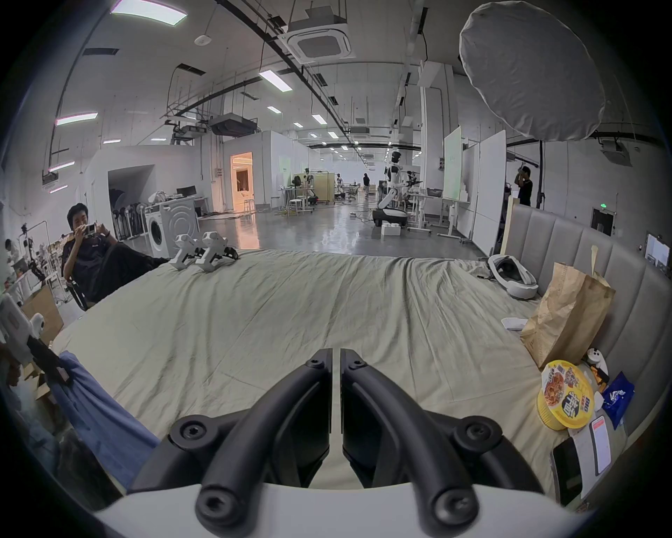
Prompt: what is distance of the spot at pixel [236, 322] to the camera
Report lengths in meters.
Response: 0.50

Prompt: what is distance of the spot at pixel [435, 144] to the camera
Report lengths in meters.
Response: 4.44

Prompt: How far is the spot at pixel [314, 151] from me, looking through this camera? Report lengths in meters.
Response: 6.43

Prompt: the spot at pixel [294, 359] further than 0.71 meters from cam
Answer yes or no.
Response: no

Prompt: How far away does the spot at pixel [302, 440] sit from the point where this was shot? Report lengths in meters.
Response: 0.06

